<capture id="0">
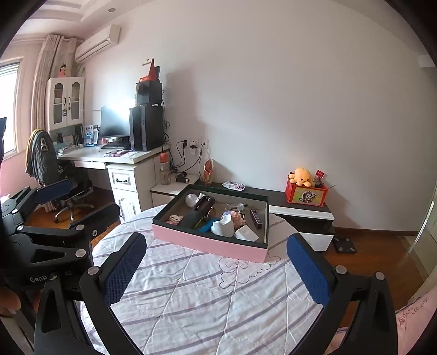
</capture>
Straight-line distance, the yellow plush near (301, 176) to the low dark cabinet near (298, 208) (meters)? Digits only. 0.238
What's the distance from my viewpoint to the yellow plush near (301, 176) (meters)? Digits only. 1.158
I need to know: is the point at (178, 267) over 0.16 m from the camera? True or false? True.
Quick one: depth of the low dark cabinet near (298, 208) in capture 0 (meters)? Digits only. 1.171
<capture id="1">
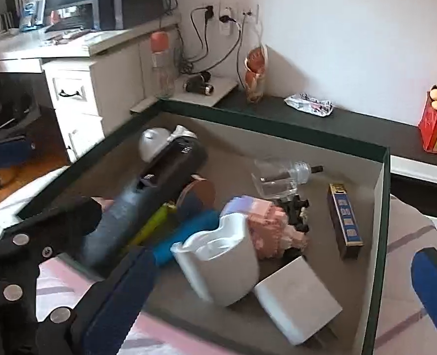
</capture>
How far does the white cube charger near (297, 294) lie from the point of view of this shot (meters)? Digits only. 0.184
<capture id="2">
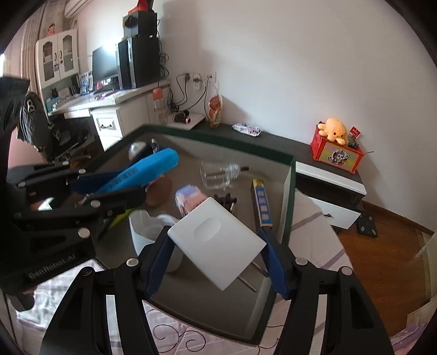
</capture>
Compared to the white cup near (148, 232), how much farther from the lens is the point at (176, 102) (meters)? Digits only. 1.040
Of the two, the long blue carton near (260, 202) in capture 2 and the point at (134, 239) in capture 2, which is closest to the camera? point at (134, 239) in capture 2
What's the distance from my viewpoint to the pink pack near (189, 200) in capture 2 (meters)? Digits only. 0.163
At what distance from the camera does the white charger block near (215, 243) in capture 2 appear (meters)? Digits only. 0.093
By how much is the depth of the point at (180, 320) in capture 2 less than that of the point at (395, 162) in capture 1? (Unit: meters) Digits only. 0.761
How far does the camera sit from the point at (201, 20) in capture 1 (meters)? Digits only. 1.188
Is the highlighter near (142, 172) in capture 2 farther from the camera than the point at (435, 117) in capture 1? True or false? False.
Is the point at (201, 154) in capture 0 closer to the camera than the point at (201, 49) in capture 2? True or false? False.
